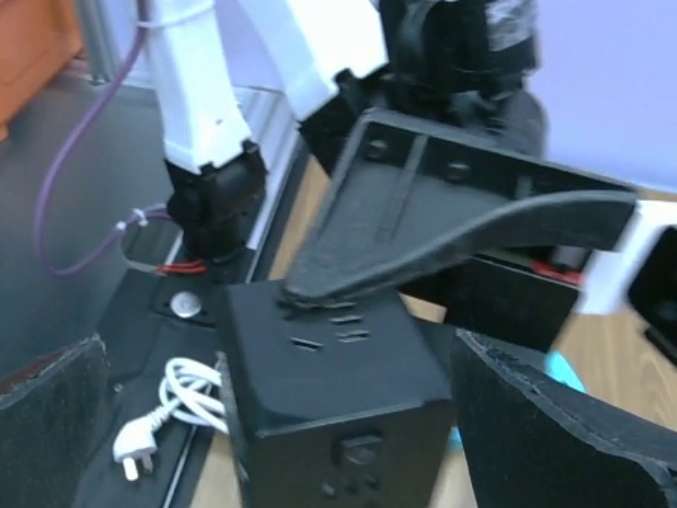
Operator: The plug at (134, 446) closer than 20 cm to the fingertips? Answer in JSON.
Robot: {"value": false}
